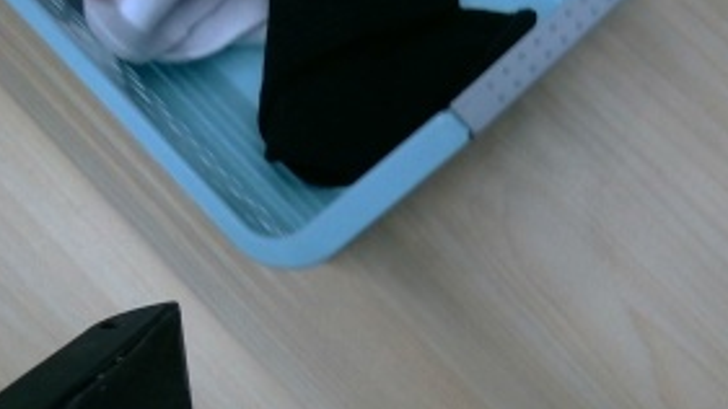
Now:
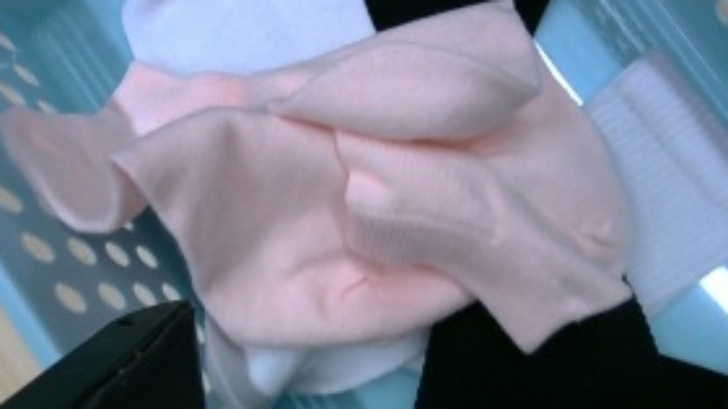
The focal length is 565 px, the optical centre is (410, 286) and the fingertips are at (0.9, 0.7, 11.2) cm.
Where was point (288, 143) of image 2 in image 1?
out of view
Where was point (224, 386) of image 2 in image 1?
[98, 25]
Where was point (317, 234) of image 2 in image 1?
out of view
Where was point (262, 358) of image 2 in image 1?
out of view
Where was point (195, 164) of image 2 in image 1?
out of view
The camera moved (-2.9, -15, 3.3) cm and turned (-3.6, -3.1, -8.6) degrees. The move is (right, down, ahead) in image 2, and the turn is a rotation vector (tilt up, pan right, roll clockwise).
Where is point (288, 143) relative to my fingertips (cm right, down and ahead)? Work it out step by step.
In image 1: out of view, so can't triangulate
Depth by eye ~ 13.7 cm
Right of the camera = (x - centre x) * depth / focal length = (288 - 410) * 13.7 / 565 = -3.0 cm
Down from the camera = (y - centre y) * depth / focal length = (143 - 286) * 13.7 / 565 = -3.5 cm
From the fingertips = (right, down, depth) - fingertips = (-3.0, -3.5, 13.7) - (0.9, 0.7, 11.2) = (-3.9, -4.2, 2.5) cm
Between the fingers? no
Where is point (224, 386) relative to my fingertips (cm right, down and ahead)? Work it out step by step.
In image 1: (98, 25)
Lens distortion: small
Without the rotation = (98, 25) rotated by (3.6, 3.1, 8.6) degrees = (172, -54)
Parallax in y = -54 - 386 = -440 px
Pixels from centre = -54 - 286 = -340 px
Depth = (focal length * move down - pixels from centre * move ahead) / parallax = (565 * (-15) - (-340) * 3.3) / (-440) = (-8475 - (-1122)) / (-440) = -7353 / (-440) = 16.7 cm
Right of the camera = (x - centre x) * depth / focal length = (224 - 410) * 16.7 / 565 = -5.5 cm
Down from the camera = (y - centre y) * depth / focal length = (386 - 286) * 16.7 / 565 = 3.0 cm
From the fingertips = (right, down, depth) - fingertips = (-5.5, 3.0, 16.7) - (0.9, 0.7, 11.2) = (-6.4, 2.3, 5.5) cm
Between the fingers? no
